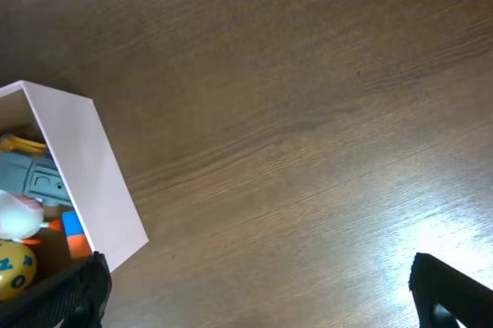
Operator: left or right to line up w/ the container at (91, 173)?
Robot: left
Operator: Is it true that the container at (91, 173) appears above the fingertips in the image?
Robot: yes
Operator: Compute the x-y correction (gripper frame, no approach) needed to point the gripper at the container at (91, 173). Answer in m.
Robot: left by 0.16 m, down by 0.06 m
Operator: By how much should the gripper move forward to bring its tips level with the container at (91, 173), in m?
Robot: roughly 0.19 m
